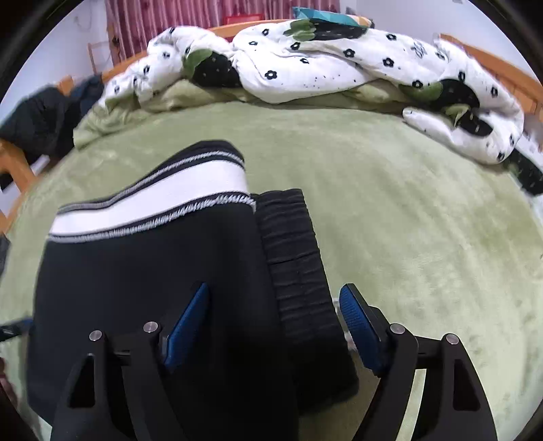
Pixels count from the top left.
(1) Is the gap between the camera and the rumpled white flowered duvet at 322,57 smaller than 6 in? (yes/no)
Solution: No
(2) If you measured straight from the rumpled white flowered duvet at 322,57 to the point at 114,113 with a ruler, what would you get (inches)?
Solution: Approximately 24.6 in
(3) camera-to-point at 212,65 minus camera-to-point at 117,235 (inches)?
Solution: Approximately 9.2 in
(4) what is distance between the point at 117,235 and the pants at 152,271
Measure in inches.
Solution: Approximately 2.4 in
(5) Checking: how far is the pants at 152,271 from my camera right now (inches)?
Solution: Approximately 5.0 in
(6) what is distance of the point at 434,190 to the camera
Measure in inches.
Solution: Approximately 8.5 in
